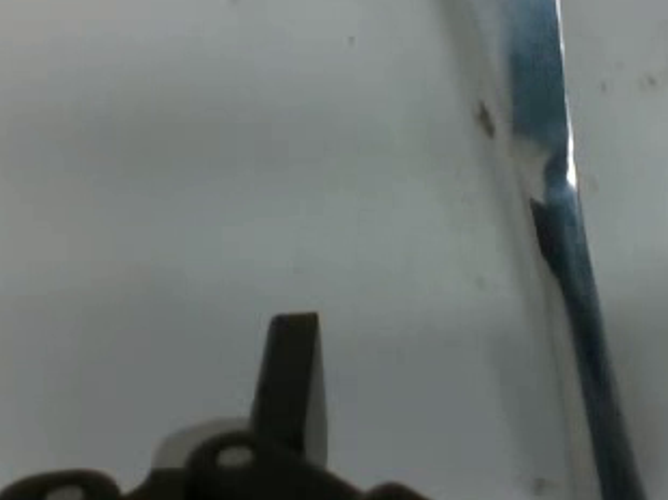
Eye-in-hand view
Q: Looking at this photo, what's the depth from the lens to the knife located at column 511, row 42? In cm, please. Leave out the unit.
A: 24.7
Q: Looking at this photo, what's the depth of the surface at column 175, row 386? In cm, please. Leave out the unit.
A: 27.6
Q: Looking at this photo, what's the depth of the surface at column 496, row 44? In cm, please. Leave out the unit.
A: 24.8
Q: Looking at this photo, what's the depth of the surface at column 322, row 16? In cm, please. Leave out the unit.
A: 26.4
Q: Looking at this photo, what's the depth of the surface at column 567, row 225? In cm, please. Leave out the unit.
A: 25.4
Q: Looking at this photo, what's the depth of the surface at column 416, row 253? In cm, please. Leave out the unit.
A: 26.3
